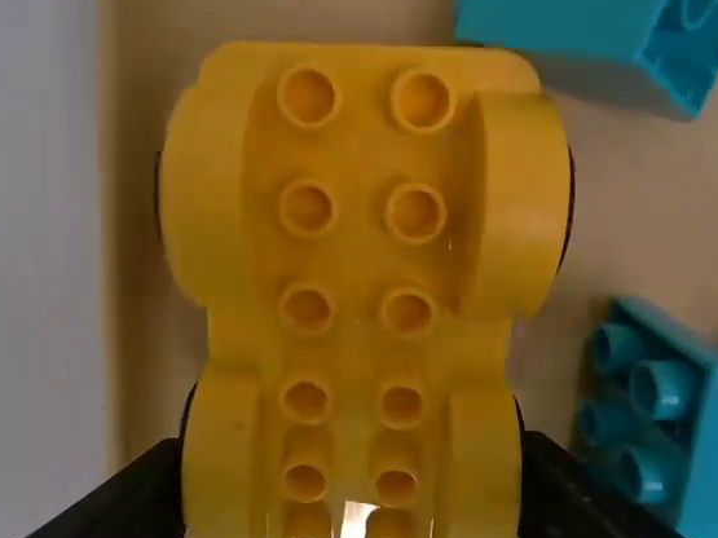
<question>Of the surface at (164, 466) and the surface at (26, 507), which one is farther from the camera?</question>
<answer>Farther: the surface at (26, 507)</answer>
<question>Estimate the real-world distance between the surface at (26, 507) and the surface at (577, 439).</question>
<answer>About 13.7 cm apart.</answer>
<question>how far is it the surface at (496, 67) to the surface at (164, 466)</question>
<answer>Best guess: 8.1 cm.</answer>
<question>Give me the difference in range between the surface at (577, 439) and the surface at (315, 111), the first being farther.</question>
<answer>Around 4.1 cm, I think.</answer>
